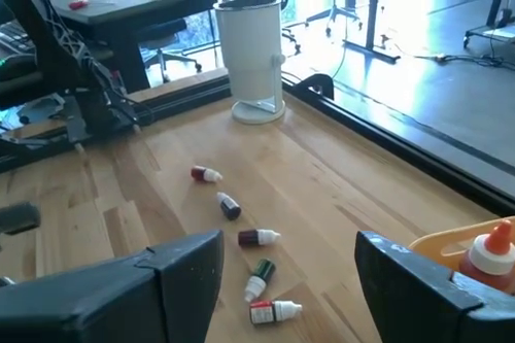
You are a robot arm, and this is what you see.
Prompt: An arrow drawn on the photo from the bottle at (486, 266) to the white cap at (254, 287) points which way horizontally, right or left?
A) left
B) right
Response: A)

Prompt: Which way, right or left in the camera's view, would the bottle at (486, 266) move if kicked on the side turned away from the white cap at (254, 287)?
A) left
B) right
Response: A)

